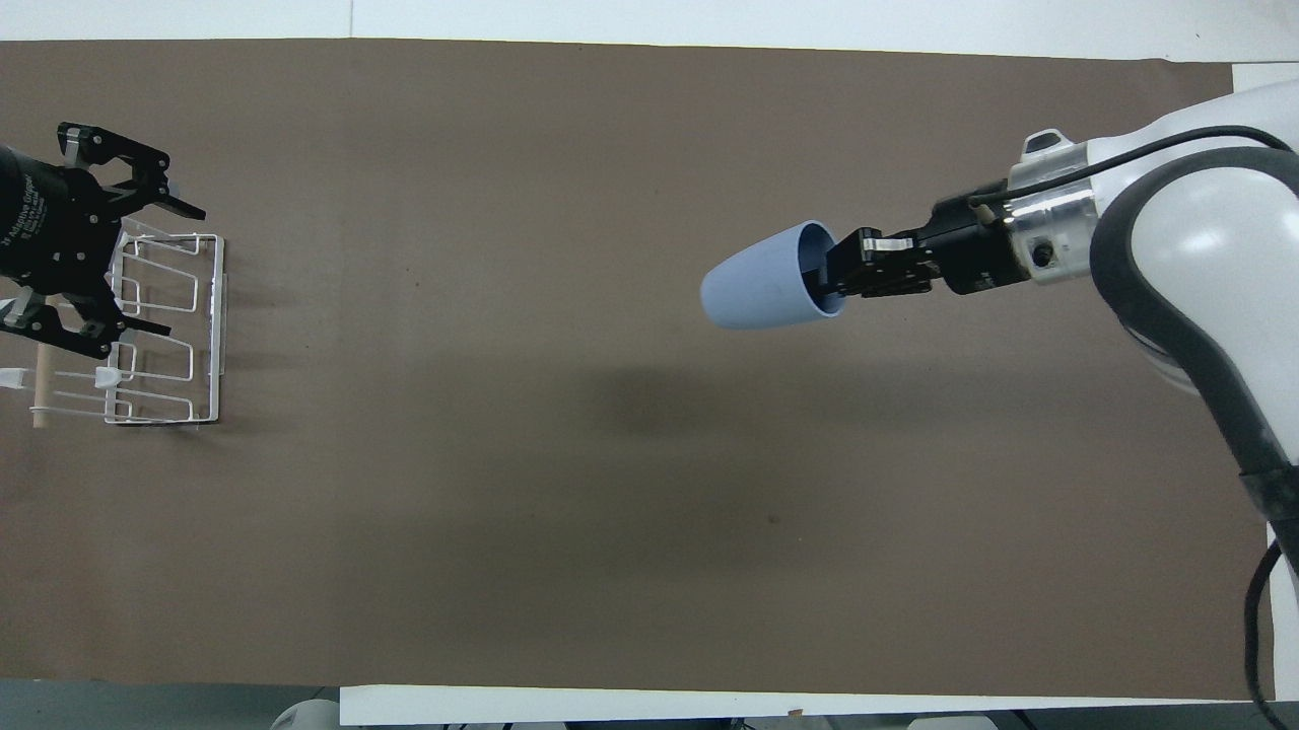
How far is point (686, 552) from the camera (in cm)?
83.7
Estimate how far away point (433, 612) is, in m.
0.819
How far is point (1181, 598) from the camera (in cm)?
83.1
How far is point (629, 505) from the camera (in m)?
0.839
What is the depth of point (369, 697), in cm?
81.5
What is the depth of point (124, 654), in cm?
80.4
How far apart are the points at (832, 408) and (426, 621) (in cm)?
55.0
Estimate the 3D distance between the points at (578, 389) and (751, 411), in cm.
21.4
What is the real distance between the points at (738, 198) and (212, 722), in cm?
165.5
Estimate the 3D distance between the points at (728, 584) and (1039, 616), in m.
0.375
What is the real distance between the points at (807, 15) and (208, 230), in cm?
80.5
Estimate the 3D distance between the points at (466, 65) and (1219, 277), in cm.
82.7
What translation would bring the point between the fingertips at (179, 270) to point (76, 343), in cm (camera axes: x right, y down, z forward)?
-1.6, 5.8, -7.6
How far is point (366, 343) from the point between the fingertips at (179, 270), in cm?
32.2
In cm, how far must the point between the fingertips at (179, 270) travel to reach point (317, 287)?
32.6
